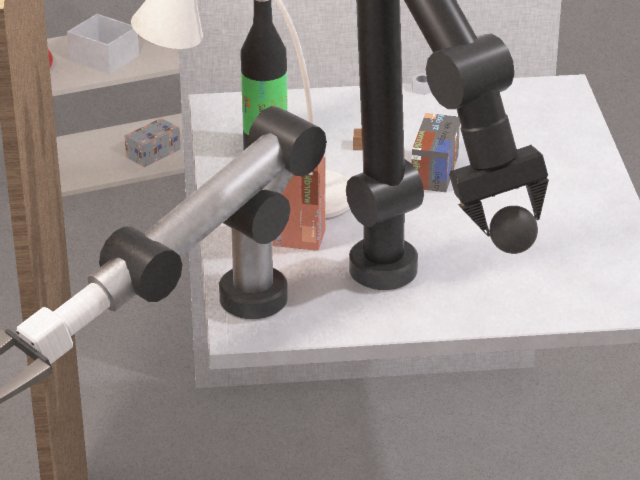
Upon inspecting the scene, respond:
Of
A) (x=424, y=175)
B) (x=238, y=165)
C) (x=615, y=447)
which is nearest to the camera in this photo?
(x=238, y=165)

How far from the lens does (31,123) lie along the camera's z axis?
2807 millimetres

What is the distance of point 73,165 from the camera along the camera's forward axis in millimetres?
4839

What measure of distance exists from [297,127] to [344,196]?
1.188ft

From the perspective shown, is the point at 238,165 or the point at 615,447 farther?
the point at 615,447

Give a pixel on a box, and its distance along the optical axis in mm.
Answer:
[436, 150], 3085 mm

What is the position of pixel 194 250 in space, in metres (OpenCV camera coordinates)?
(-0.257, 0.022, 3.907)

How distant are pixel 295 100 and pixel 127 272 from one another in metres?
0.87

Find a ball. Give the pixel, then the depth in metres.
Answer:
(513,229), 2.578 metres

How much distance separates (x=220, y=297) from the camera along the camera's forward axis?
9.356 feet

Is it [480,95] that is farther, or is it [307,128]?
[307,128]

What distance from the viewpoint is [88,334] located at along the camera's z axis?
14.003ft

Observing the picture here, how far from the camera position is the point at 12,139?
2522 mm

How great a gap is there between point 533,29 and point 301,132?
1092 millimetres

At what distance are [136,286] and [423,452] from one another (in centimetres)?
147.4

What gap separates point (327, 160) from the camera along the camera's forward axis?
10.522 ft

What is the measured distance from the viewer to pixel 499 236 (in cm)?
258.7

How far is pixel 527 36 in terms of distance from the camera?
145.77 inches

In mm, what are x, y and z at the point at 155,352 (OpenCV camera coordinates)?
(-364, 249, 4212)
